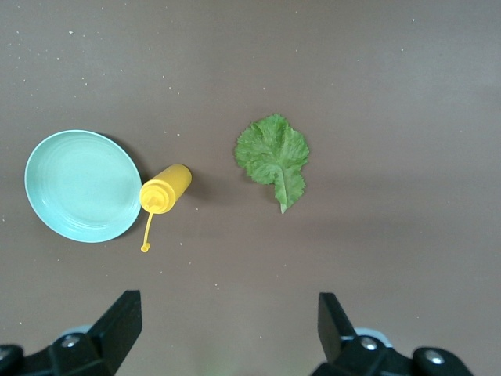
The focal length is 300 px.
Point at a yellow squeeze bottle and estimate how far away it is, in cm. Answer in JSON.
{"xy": [160, 192], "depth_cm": 38.7}
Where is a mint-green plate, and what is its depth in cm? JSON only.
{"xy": [82, 182], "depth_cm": 53.0}
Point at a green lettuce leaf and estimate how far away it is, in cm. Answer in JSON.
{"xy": [272, 150], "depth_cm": 51.9}
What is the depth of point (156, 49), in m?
0.483
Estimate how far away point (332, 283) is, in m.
0.595
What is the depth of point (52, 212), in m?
0.533
